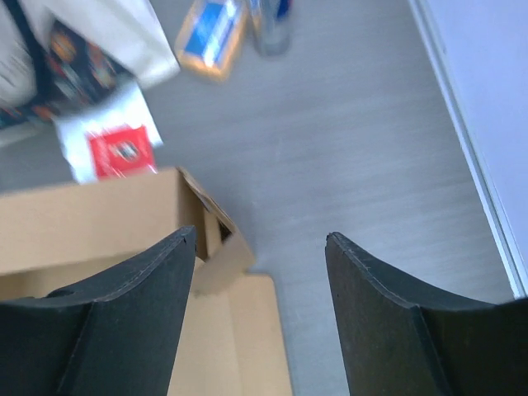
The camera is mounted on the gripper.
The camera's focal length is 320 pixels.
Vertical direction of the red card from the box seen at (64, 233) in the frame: up
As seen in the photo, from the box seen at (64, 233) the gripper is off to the right.
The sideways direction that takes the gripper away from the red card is right.
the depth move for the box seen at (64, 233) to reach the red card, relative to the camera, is farther
